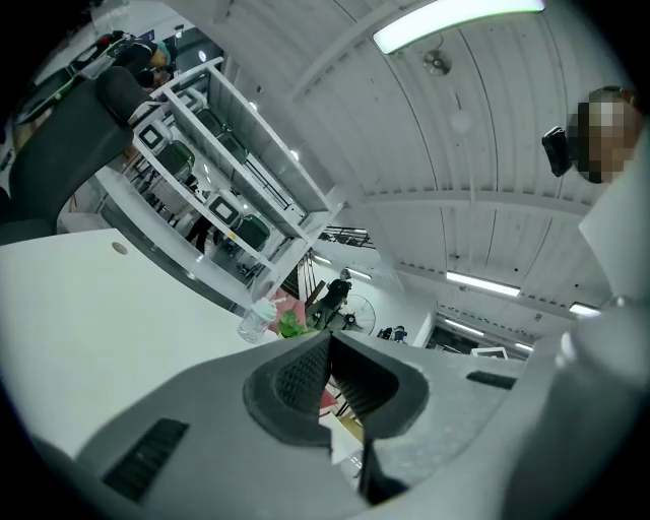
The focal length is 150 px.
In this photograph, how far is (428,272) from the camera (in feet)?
9.974

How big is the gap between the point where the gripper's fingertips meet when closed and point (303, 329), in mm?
459

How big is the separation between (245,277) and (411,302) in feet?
15.052

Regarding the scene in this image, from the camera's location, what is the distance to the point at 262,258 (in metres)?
1.249

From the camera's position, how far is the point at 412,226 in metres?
2.403

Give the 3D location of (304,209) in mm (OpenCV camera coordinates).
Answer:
(-318, -641, 2013)

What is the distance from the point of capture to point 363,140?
1.669m

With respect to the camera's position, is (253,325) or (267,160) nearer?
(253,325)

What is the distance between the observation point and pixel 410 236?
2627 millimetres

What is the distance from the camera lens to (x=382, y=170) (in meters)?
1.897

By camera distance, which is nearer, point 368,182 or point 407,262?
point 368,182

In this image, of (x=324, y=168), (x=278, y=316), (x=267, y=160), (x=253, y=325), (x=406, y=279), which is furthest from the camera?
(x=406, y=279)

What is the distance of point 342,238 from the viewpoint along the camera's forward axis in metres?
5.941

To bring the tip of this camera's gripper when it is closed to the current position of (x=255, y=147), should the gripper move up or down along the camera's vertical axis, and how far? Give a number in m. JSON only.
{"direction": "up", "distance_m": 1.231}

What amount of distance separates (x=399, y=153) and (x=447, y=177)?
2.051ft

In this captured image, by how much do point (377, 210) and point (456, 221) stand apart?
1.334 m

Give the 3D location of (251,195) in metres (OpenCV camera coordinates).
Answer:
(-0.760, -0.613, 1.376)

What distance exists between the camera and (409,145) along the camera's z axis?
54.17 inches

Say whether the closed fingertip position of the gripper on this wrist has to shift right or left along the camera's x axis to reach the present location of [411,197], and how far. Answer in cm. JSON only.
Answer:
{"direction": "right", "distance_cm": 110.3}

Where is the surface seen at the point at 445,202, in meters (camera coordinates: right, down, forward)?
(1.360, -0.629, 1.463)

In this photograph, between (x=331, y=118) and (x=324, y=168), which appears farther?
(x=324, y=168)

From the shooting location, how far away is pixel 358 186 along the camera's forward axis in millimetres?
2363

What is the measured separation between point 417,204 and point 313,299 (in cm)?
374.6

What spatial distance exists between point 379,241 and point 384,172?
1424mm

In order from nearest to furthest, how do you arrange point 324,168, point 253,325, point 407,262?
point 253,325 → point 324,168 → point 407,262

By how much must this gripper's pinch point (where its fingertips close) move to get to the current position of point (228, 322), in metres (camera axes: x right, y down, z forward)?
(-0.364, 0.182, 0.358)

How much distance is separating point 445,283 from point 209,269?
385.0 centimetres
